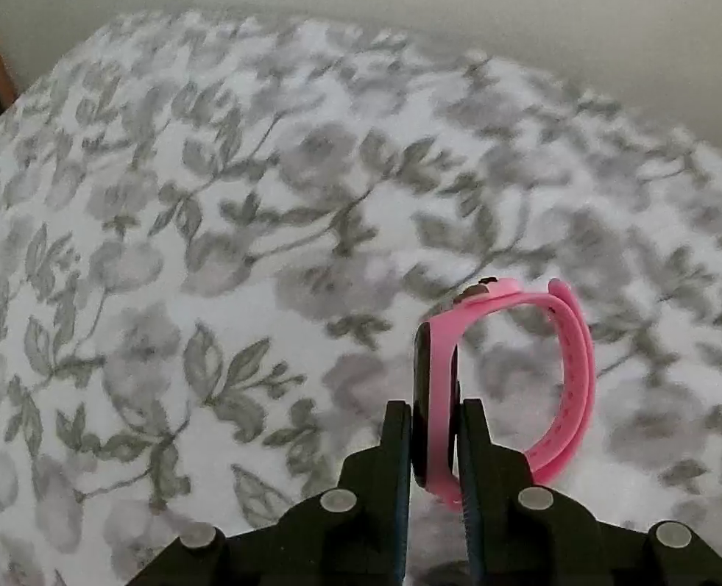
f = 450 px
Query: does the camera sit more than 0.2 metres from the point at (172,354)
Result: Yes
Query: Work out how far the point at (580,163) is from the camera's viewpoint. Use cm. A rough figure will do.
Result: Depth: 31 centimetres.
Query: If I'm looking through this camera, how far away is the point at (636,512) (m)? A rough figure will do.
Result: Roughly 0.19 metres from the viewpoint.
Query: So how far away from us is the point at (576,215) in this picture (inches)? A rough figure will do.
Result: Approximately 11 inches.
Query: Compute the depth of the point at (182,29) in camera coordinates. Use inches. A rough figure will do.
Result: Depth: 19 inches.
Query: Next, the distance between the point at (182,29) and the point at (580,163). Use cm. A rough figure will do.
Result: Approximately 49 centimetres.
